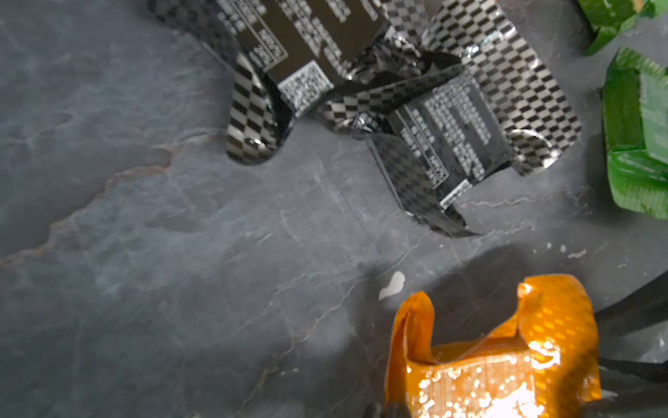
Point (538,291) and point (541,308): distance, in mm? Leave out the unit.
5
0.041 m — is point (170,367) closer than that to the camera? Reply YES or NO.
NO.
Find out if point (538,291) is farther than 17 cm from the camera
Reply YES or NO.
NO.
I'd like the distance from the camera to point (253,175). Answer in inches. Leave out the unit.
4.1
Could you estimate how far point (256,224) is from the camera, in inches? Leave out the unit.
4.0
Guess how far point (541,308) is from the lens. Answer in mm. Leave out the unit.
103
